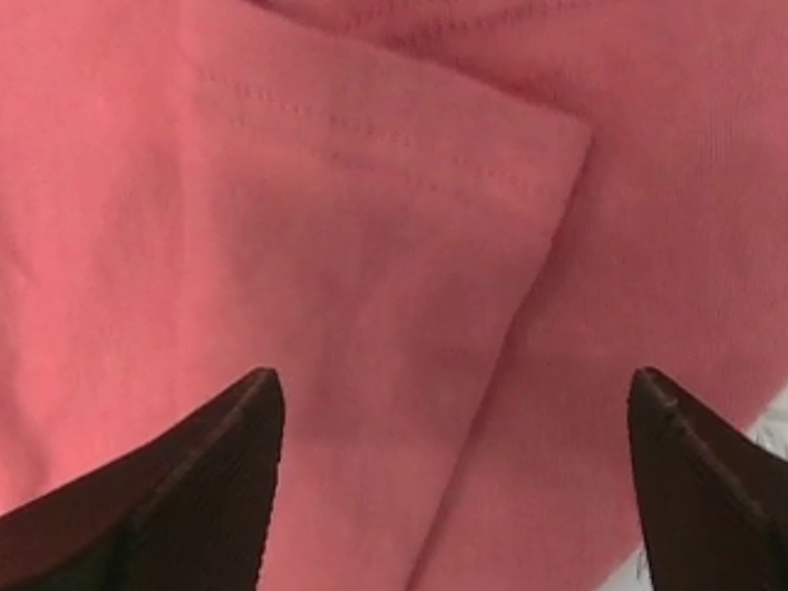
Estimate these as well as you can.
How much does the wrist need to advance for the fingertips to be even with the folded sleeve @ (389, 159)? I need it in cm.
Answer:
4.2 cm in the pointing direction.
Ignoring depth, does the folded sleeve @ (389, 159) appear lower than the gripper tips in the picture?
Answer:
No.
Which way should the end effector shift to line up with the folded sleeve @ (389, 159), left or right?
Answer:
My answer: left.
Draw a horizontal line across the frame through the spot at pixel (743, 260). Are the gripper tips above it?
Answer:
No.
